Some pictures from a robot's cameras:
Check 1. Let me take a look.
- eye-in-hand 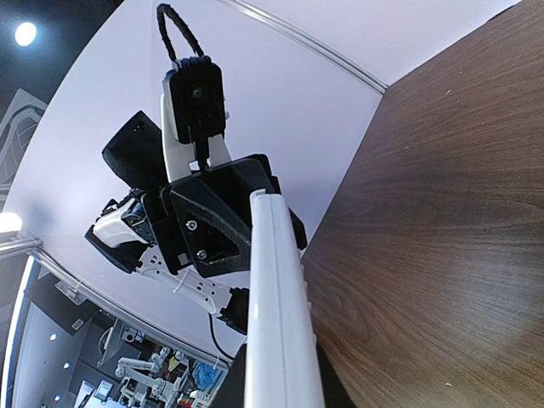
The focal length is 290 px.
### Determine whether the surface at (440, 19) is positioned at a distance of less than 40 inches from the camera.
yes

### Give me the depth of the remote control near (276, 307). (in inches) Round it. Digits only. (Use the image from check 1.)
3

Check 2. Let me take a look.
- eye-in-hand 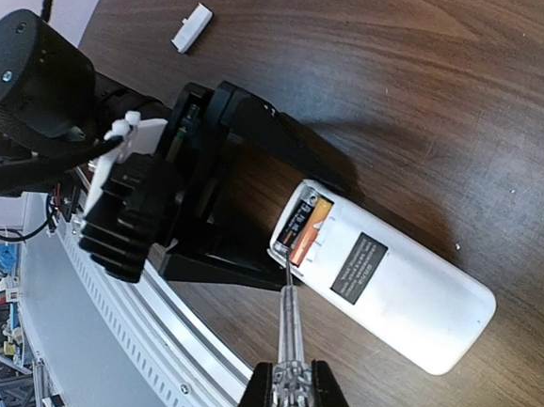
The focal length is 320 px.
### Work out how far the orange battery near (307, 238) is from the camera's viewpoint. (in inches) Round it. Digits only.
7

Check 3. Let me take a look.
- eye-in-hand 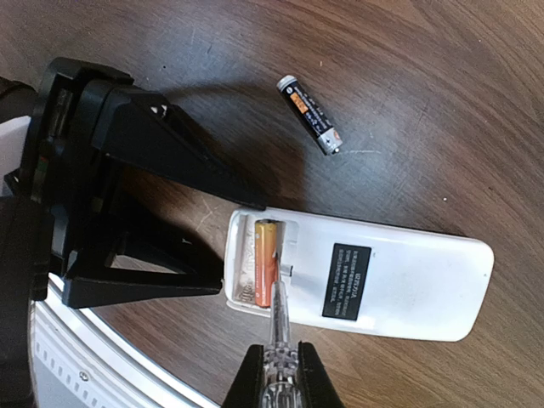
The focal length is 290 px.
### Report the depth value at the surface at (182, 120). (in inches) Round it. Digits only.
6

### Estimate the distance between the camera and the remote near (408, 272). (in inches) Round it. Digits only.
5

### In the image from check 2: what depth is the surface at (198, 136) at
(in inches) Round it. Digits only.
6

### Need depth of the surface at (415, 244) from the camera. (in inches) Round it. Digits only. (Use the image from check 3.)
5

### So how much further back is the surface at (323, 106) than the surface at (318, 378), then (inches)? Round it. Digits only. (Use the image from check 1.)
31

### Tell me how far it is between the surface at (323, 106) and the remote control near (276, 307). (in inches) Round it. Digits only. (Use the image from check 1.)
34

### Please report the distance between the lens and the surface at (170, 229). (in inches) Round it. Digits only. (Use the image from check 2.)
7

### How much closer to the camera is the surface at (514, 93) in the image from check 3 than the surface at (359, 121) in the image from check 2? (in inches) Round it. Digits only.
3

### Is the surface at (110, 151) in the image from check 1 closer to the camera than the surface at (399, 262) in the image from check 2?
no

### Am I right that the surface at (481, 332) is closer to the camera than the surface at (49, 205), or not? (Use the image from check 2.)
yes

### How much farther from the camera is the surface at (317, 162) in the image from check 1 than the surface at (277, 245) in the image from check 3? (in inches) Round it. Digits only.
28

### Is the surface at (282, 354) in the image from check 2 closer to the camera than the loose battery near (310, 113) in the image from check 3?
yes

